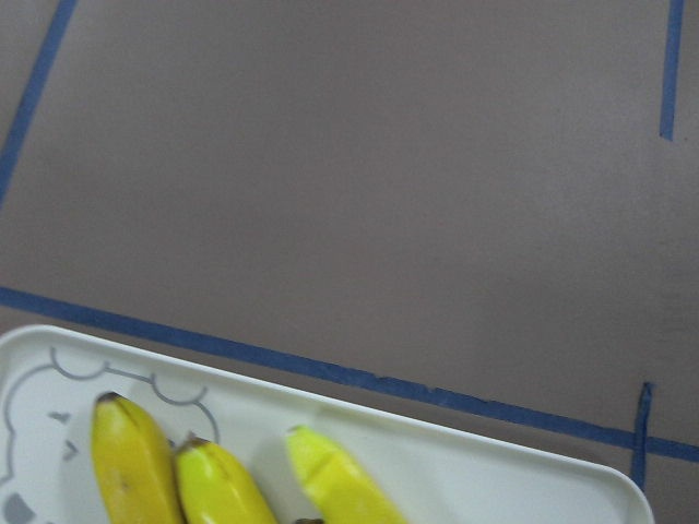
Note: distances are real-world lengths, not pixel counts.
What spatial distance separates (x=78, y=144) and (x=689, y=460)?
406mm

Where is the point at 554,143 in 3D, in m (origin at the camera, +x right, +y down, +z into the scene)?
(0.133, -0.079, 0.331)

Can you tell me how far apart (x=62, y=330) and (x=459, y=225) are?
233mm

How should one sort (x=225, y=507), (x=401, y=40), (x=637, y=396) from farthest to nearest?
(x=401, y=40), (x=637, y=396), (x=225, y=507)

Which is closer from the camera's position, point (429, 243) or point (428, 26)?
point (429, 243)

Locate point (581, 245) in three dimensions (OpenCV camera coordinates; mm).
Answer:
(145, -12, 319)

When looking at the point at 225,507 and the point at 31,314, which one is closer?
the point at 225,507

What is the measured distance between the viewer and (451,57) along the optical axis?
337 mm

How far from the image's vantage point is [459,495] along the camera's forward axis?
0.28 m

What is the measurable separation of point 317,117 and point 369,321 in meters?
0.13

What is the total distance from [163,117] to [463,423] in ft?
0.83

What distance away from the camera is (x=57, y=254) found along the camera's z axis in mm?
284

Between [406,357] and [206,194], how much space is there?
15.0cm

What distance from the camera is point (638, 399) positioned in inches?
11.92

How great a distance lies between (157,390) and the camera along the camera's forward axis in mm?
271

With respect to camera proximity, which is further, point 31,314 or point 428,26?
point 428,26

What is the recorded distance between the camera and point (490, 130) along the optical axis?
0.33 m

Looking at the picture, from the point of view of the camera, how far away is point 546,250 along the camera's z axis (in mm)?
316

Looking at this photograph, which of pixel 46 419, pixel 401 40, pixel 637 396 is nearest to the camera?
pixel 46 419

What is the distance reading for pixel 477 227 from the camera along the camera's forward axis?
1.032ft

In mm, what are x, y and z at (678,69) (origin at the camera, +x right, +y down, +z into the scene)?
(230, -137, 353)

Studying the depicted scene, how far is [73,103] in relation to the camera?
0.30m

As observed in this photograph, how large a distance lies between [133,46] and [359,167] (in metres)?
0.16
